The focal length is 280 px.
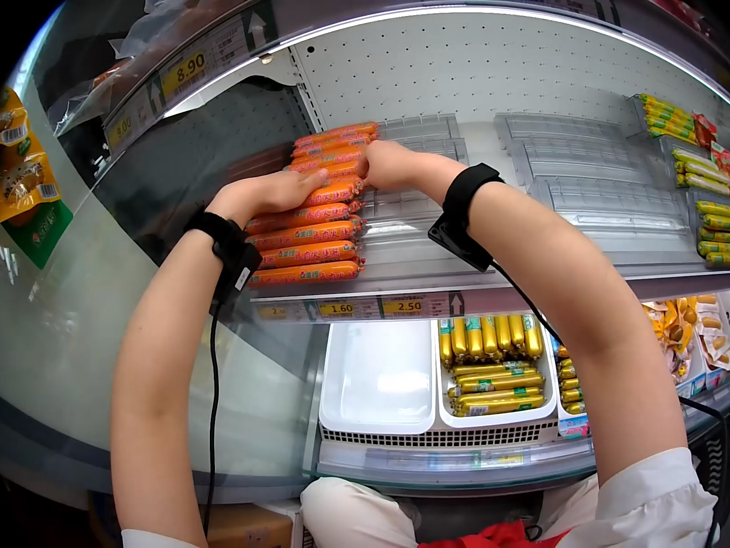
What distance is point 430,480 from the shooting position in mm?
399

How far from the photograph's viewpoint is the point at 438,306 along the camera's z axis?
1.012 ft

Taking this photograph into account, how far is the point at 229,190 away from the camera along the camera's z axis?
0.244 meters

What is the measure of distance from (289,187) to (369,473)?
50.2 centimetres

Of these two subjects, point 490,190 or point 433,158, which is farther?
point 433,158

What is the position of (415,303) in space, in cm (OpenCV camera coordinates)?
(5.6, 3.3, 31.2)

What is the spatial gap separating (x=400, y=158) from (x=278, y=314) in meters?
0.251

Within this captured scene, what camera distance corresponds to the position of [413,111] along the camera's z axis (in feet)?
1.821

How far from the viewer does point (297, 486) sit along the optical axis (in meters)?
0.385

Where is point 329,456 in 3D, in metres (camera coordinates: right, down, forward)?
(-0.079, 0.371, 0.486)

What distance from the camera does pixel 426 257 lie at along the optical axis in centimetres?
32.1

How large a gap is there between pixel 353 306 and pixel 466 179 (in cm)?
19.5

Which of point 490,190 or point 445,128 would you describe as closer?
point 490,190

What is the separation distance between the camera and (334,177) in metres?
0.414

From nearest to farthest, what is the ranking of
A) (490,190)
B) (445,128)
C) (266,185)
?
(490,190)
(266,185)
(445,128)

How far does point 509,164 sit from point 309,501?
2.160 ft

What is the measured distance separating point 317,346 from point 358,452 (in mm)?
250

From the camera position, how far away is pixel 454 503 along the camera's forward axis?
57.0cm

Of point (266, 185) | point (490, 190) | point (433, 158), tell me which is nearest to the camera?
point (490, 190)

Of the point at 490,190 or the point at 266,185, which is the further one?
the point at 266,185

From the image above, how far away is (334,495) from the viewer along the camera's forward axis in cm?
32.7

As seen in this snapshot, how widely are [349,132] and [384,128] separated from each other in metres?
0.081

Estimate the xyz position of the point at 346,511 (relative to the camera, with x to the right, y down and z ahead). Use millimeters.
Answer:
(-33, 347, 305)
